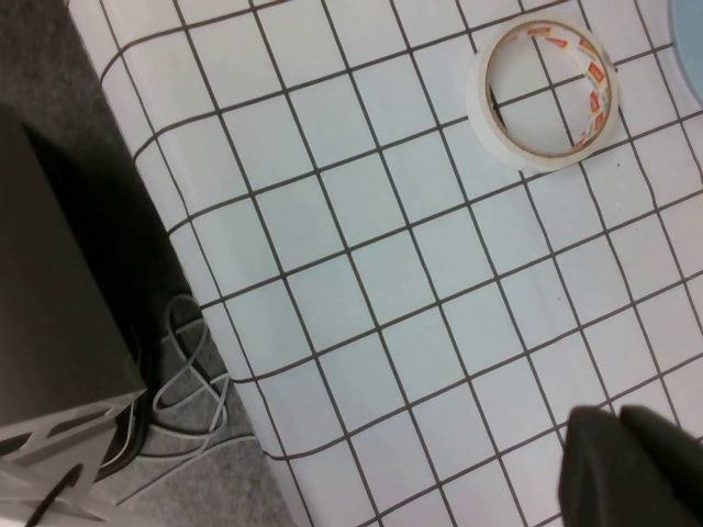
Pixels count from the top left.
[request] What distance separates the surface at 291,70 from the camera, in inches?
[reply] Depth: 15.2 in.
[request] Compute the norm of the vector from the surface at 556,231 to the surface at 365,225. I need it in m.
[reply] The distance is about 0.124 m.
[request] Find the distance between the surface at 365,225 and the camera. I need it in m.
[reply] Close to 0.391 m.
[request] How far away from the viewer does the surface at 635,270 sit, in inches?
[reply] It's 16.9 in away.
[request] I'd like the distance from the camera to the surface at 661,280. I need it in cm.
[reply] Maybe 43.4 cm.
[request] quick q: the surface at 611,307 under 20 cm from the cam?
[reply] No.
